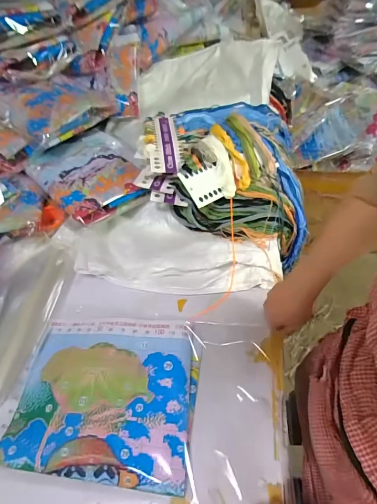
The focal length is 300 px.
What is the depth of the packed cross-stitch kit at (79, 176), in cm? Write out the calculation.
Edge pixels: (50, 198), (132, 151)
Real span ≈ 22.7 cm
Span in the image = √((132 - 50)² + (198 - 151)²) = 95 px
Depth = focal length · real span / span in the image = 300 · 22.7 / 95 = 71.7 cm
